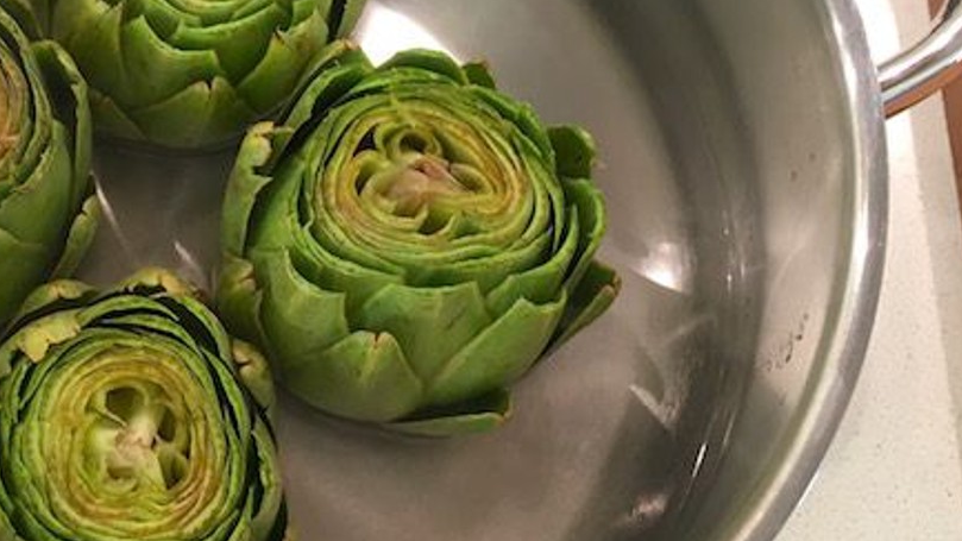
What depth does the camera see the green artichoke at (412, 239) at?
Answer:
approx. 57.1 centimetres
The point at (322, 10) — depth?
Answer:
approx. 59.8 centimetres
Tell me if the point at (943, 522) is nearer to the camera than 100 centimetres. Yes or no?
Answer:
yes
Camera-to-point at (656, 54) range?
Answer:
approx. 64.8 centimetres
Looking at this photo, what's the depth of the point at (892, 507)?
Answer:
approx. 59.3 centimetres
